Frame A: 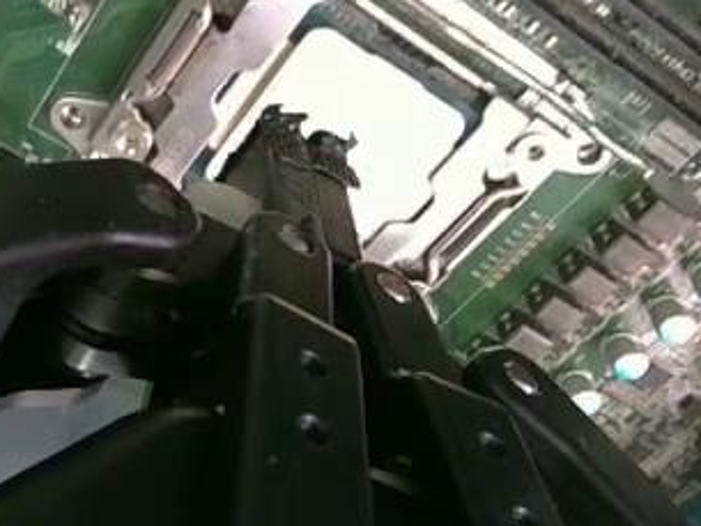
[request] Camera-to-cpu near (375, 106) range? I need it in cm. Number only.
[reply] 18.2
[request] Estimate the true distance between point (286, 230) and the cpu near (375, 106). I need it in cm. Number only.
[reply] 6.6
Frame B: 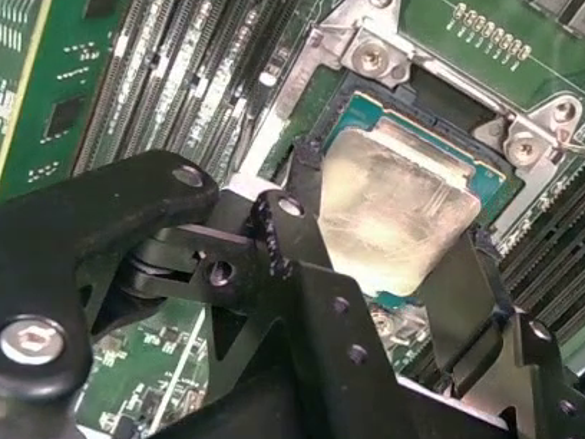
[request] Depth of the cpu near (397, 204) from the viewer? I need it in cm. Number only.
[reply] 14.4
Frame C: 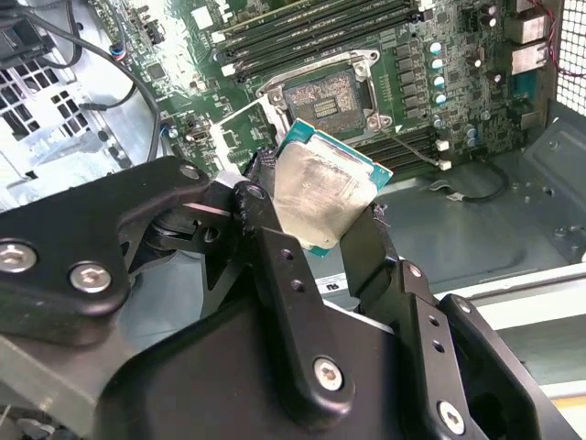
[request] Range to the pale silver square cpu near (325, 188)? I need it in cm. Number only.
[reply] 14.5
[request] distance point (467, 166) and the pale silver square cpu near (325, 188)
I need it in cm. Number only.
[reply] 24.1
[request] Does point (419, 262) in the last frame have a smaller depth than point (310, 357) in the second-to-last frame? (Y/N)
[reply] N
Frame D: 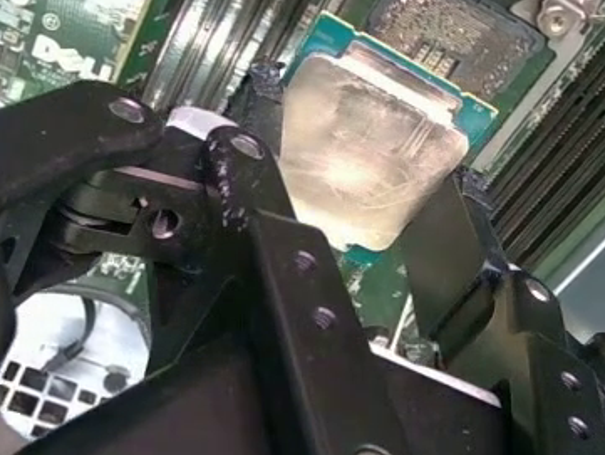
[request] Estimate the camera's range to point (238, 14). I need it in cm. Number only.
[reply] 19.7
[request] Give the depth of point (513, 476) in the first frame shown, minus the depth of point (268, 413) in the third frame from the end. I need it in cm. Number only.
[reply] 2.3
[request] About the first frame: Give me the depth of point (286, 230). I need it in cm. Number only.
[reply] 12.2
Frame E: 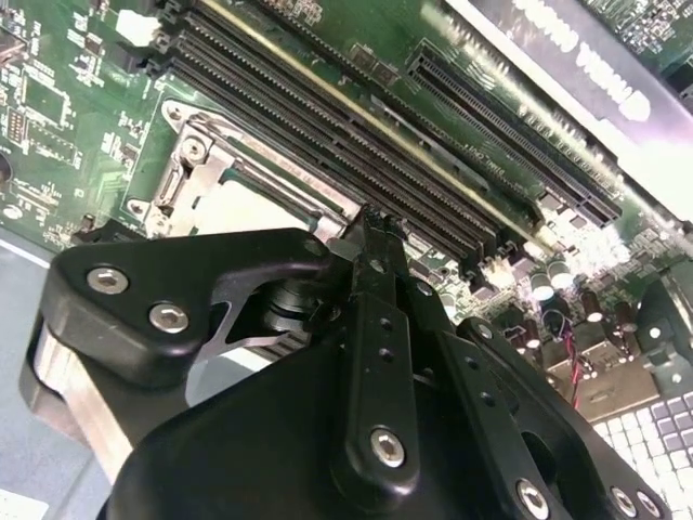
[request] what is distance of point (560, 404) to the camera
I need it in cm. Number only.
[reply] 9.7
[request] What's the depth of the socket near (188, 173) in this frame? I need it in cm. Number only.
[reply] 17.1
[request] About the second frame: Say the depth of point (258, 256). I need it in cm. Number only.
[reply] 10.6
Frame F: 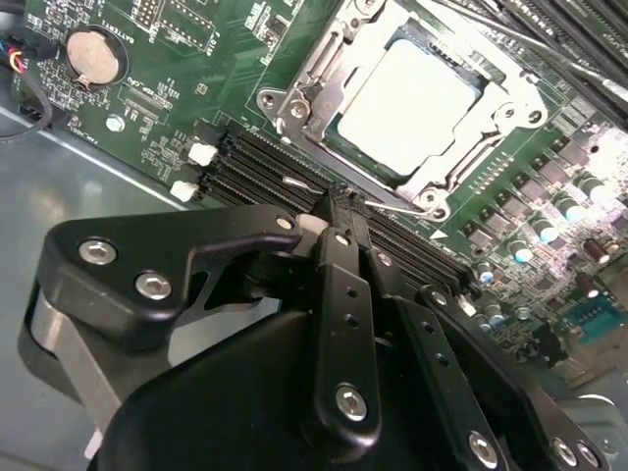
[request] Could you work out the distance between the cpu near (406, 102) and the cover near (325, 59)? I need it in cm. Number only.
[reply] 3.5
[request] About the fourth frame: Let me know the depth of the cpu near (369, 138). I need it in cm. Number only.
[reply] 14.3
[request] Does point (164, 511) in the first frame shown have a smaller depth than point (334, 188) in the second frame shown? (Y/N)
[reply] Y
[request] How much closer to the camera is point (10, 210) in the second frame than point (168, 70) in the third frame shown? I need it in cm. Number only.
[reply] 21.2
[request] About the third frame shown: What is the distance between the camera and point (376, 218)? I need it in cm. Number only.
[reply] 14.5
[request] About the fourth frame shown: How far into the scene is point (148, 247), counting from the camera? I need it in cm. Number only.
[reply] 10.6
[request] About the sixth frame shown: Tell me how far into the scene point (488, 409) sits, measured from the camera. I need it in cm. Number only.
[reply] 9.4
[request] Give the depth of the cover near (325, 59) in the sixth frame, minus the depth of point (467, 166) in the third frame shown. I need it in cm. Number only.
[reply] -18.6
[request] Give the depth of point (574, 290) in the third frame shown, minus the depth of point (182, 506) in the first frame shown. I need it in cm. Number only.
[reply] 14.2
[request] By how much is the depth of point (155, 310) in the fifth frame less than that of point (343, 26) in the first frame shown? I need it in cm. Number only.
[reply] 10.5
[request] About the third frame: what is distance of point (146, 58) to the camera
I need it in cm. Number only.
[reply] 28.6
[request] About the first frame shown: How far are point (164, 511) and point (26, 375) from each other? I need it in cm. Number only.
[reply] 3.6
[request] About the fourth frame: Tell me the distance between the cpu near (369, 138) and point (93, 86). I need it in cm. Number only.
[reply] 6.2
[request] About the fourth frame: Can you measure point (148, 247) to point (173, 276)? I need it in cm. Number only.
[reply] 0.6
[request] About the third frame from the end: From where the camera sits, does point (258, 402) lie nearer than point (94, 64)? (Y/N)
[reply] Y
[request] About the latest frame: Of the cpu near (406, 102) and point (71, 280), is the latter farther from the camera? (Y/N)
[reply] N
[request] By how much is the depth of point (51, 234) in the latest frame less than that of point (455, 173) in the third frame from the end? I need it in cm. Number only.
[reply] 8.2
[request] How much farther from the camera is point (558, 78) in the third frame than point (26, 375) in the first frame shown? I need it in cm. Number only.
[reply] 15.1
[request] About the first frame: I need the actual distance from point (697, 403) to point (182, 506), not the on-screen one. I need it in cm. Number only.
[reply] 19.4
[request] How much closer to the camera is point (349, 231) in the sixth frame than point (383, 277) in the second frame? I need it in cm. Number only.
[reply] 2.5
